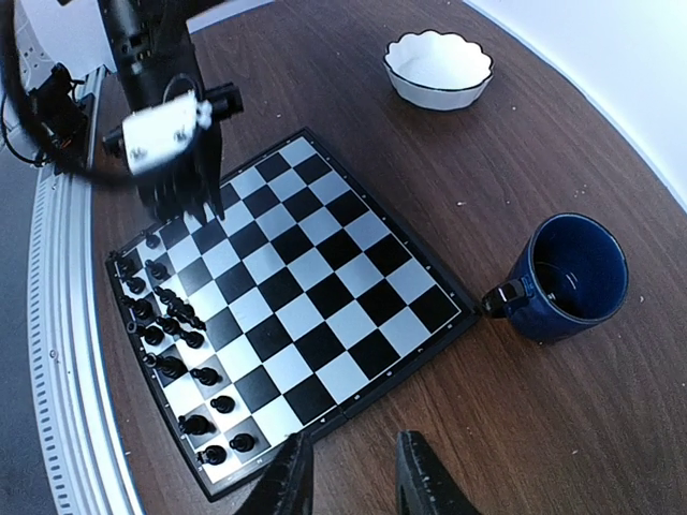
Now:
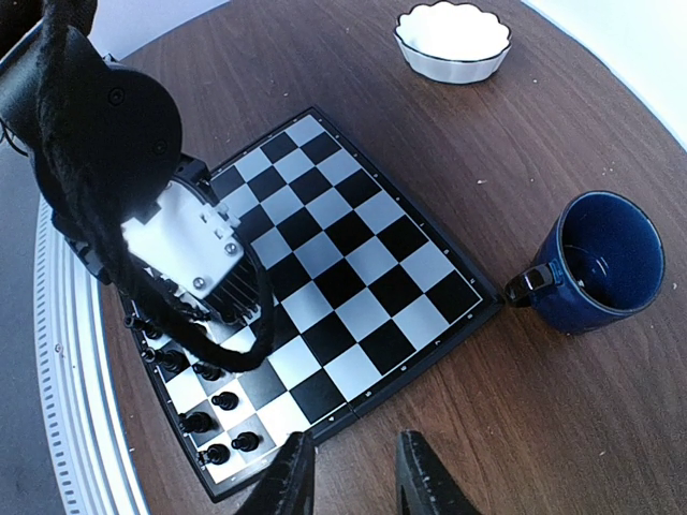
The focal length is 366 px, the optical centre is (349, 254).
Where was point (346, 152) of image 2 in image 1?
[336, 174]
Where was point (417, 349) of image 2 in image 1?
[401, 356]
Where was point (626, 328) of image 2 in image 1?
[594, 337]
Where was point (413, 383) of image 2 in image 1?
[398, 388]
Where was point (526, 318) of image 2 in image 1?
[501, 328]
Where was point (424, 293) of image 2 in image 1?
[408, 305]
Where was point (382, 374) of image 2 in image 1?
[369, 379]
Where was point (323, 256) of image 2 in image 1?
[315, 271]
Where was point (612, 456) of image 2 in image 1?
[584, 455]
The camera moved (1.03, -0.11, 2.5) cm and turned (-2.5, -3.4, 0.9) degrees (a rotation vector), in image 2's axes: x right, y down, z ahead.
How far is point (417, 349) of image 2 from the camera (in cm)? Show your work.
Match in image 1: (401, 356)
Lens distortion: small
Corrected for the turn = (401, 356) rotated by (2.5, 3.4, -0.9) degrees = (424, 339)
Disparity in y = 339 - 349 = -10 px
Pixels from centre = 339 - 254 = 85 px
Depth = (focal length * move down - pixels from centre * move ahead) / disparity = (366 * (-0.11) - 85 * 2.5) / (-10) = (-40.26 - 212.5) / (-10) = -252.76 / (-10) = 25.3 cm
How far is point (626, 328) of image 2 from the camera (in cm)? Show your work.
Match in image 1: (594, 337)
Lens distortion: too large to triangulate
Depth: about 24.9 cm
